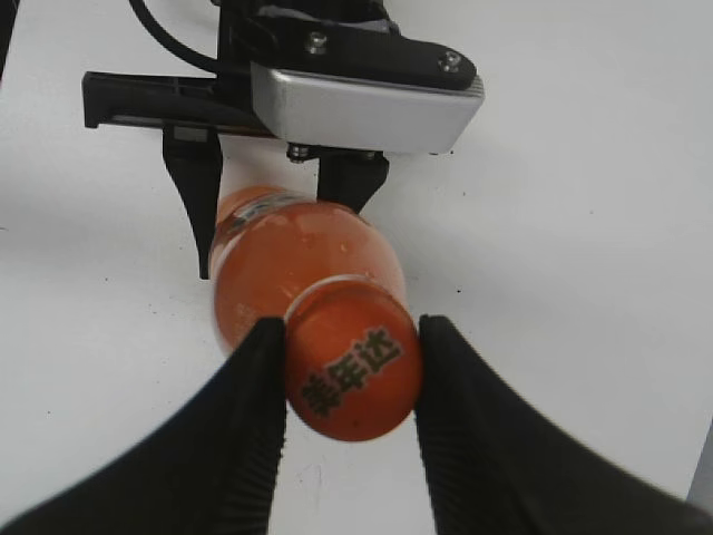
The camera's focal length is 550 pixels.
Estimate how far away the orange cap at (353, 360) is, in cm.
11.3
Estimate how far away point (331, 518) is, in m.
0.390
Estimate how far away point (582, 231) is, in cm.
41.5
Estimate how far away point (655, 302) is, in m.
0.444
